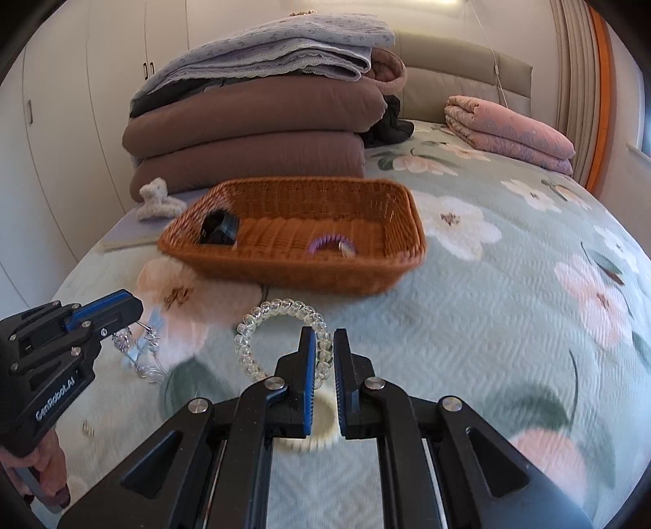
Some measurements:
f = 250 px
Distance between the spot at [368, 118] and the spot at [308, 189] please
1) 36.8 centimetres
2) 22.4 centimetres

2

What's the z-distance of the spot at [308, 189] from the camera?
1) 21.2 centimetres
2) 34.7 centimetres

2

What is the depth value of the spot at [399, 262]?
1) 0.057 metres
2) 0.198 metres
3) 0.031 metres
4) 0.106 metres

2

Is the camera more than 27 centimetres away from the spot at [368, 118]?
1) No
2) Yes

2

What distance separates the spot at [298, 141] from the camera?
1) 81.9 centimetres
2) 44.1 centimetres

2

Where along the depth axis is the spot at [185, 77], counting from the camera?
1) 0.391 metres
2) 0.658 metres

1

